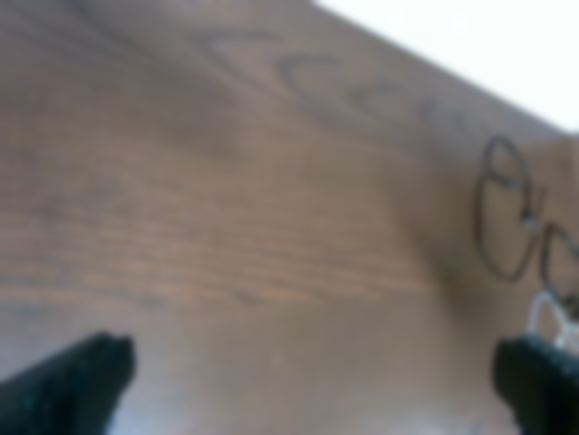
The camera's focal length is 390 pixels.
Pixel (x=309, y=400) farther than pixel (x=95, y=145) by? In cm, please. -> 7.7
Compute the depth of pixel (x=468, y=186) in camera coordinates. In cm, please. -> 60.6
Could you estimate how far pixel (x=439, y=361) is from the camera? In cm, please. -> 51.2
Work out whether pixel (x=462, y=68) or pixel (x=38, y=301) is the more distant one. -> pixel (x=462, y=68)
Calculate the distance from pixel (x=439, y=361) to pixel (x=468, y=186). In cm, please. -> 27.4
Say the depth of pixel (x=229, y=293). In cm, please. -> 36.3
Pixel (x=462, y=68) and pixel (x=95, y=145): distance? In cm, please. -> 55.6
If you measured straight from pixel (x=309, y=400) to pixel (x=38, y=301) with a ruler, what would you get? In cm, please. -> 25.8
